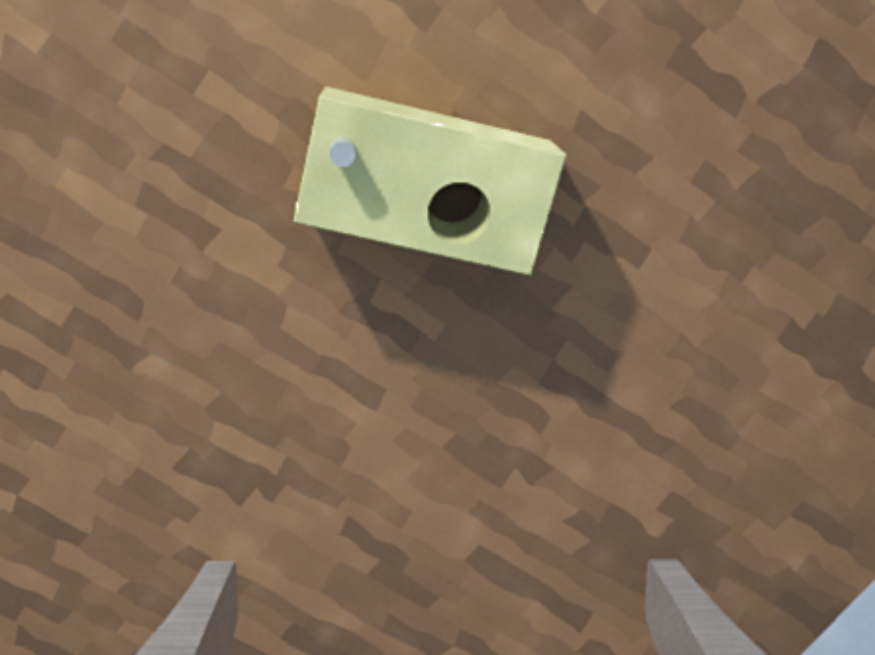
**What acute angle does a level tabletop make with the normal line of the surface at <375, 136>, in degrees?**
90

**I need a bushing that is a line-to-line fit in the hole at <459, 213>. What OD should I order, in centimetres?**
2

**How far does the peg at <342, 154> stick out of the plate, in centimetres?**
1

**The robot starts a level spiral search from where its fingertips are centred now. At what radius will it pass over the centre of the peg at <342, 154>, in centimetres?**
5

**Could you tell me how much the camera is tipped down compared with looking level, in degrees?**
69

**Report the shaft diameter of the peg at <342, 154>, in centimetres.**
1

